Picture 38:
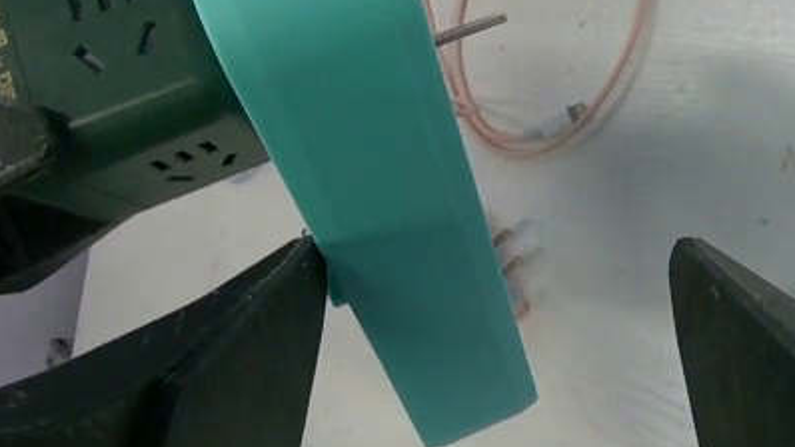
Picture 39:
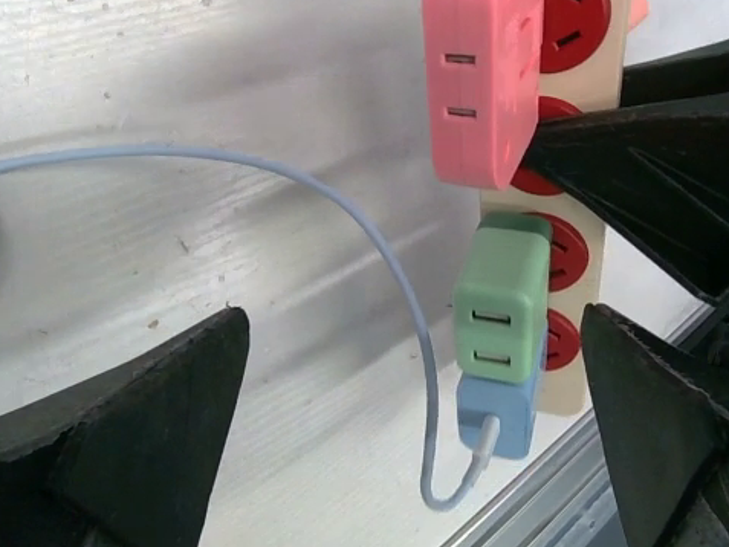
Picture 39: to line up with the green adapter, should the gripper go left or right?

right

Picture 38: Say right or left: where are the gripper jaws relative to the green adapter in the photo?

right

